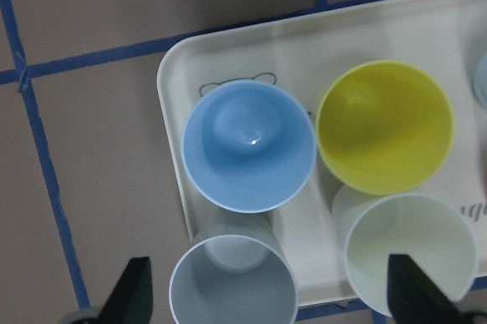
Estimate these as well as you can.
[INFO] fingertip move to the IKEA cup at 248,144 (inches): 0.2 to the left, 1.2 up, 4.9 forward
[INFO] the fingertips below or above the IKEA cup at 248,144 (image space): below
